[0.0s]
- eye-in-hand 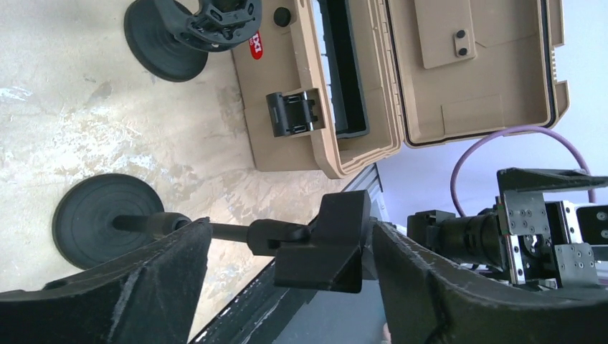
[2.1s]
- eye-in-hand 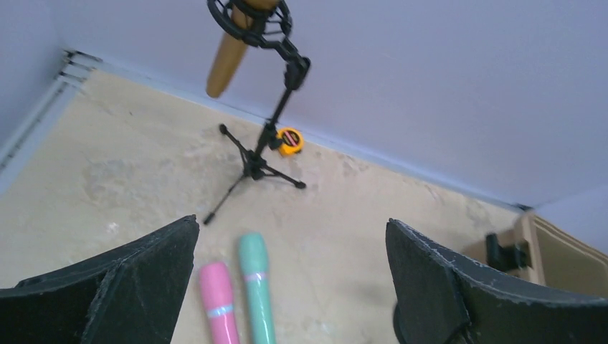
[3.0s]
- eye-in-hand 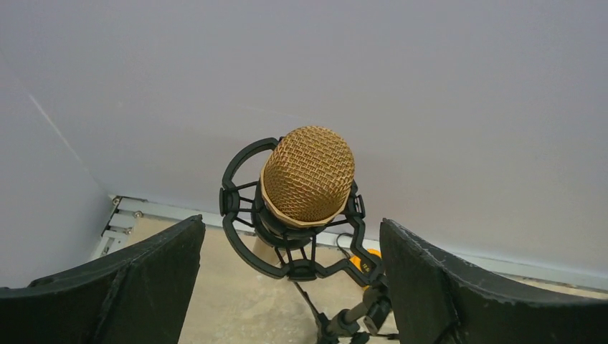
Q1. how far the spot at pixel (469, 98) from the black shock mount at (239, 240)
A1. 0.227 metres

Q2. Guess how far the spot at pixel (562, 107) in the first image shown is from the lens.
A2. 0.459 metres

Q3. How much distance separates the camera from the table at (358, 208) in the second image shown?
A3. 0.631 metres

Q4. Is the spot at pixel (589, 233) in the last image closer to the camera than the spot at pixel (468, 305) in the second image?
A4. No

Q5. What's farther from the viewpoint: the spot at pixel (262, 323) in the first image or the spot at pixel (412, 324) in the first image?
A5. The spot at pixel (262, 323) in the first image

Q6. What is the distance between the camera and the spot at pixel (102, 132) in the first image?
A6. 0.345 metres

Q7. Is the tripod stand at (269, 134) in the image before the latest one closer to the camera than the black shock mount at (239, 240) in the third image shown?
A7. No

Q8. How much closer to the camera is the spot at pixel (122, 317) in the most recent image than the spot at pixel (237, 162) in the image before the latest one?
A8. 0.490 metres

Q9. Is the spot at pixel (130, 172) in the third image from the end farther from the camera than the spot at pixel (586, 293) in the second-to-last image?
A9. No

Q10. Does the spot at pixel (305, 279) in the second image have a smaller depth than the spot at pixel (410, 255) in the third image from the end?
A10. No

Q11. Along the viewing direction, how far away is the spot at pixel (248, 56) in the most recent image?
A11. 0.261 metres

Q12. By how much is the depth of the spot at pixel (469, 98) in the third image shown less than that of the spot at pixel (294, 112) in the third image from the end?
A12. 0.121 metres

